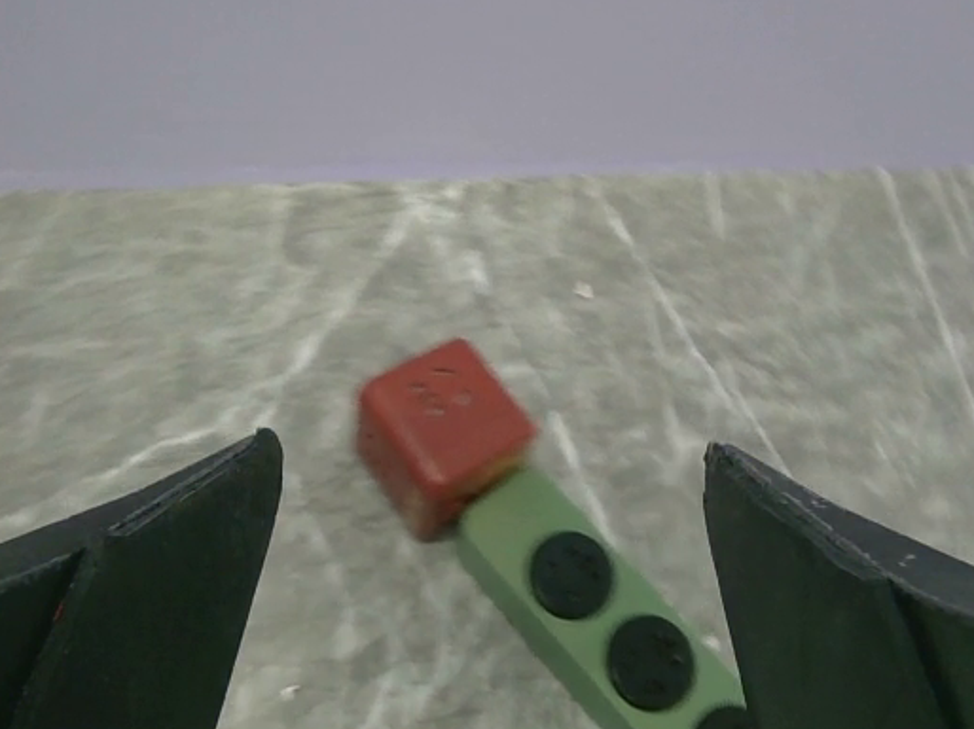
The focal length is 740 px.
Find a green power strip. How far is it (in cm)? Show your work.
Pixel: (654, 686)
Opposite edges: (576, 699), (678, 614)
Size in the image = sqrt((678 - 576)^2 + (699 - 614)^2) = 133 px
Real size ≈ 5.3 cm
Distance from the camera = focal length * real size / size in the image = 740 * 5.3 / 133 = 29.5 cm
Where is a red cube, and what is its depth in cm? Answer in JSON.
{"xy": [442, 430], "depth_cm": 29.3}
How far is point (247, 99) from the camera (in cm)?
37.7
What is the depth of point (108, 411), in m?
0.328
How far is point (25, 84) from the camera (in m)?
0.343
